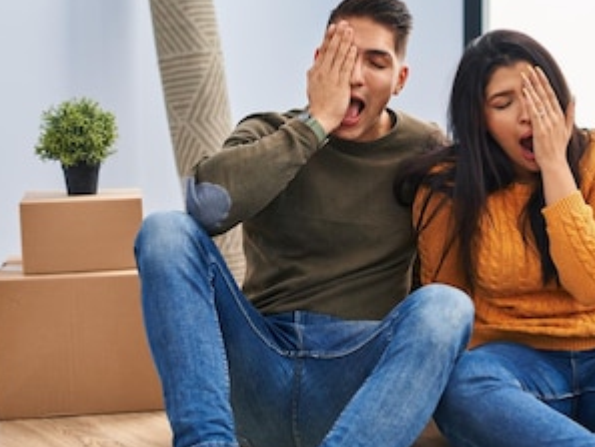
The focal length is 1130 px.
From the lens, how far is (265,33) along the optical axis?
11.2 ft

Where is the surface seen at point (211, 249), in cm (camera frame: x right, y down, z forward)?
(-13, 4, 170)

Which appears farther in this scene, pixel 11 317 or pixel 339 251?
pixel 11 317

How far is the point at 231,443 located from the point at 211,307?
0.68ft

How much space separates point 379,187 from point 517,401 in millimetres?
443

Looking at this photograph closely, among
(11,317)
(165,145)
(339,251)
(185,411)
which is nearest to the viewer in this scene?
(185,411)

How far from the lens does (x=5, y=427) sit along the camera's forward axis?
7.18ft

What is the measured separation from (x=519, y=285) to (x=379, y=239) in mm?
247

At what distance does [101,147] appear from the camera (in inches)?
90.8

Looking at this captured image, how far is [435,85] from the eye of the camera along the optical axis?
3464 millimetres

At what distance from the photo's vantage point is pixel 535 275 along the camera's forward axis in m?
1.75

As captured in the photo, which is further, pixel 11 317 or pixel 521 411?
pixel 11 317

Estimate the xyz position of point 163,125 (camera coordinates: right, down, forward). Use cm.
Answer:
(-36, -27, 317)

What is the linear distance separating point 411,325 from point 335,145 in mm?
412

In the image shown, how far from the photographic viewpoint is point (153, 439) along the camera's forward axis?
2.08 m

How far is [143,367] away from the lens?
2249mm

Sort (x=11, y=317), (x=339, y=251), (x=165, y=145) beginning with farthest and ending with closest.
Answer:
(x=165, y=145) > (x=11, y=317) > (x=339, y=251)

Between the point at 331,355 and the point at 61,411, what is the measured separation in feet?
2.41

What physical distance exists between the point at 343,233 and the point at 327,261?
0.05 meters

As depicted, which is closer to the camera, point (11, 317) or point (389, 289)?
point (389, 289)

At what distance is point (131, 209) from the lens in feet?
7.47

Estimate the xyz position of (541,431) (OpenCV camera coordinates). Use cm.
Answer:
(34, 29, 157)

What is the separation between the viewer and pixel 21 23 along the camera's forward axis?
2891 millimetres
